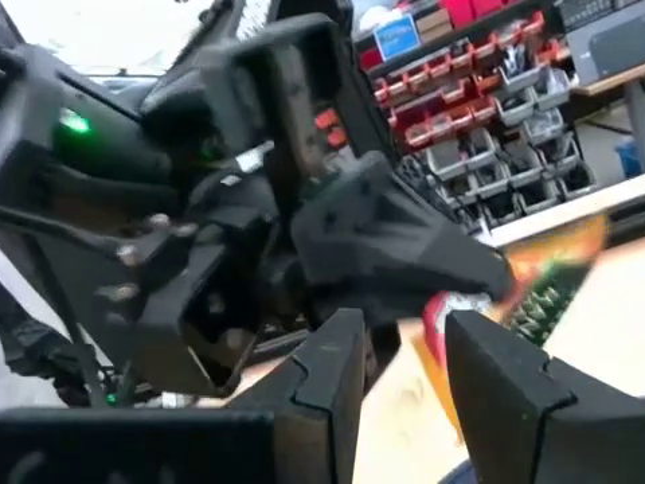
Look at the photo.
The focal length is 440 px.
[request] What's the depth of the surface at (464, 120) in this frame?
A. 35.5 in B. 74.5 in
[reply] B
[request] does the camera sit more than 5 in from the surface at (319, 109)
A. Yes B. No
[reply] A
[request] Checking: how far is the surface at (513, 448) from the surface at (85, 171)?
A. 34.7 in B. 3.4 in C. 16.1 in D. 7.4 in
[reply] D
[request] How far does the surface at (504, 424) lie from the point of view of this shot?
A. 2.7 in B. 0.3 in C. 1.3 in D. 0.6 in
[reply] A
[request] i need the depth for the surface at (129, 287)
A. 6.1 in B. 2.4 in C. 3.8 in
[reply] A
